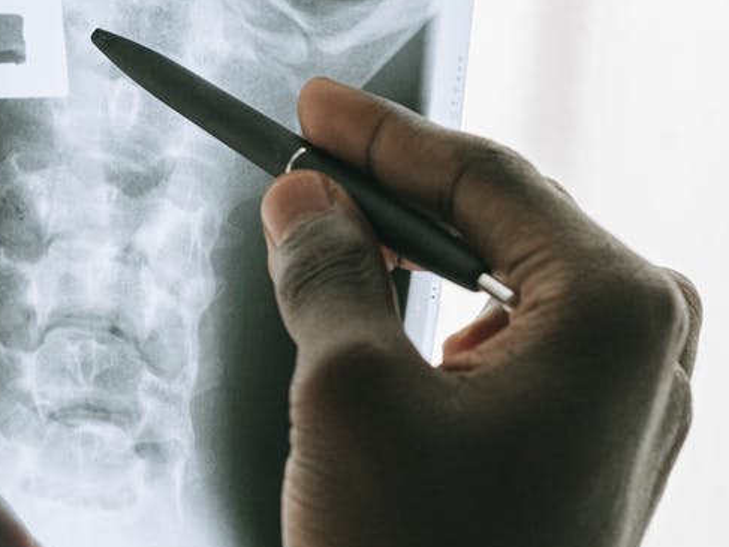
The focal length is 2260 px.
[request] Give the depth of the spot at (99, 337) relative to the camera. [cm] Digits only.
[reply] 71.5
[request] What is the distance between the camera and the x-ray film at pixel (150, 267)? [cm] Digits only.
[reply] 70.8
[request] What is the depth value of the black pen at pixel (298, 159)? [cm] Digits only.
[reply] 62.1
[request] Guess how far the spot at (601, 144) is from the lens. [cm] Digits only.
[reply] 73.4
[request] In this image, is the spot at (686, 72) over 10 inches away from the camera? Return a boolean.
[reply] true
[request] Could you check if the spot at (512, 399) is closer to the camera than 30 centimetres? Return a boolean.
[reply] false
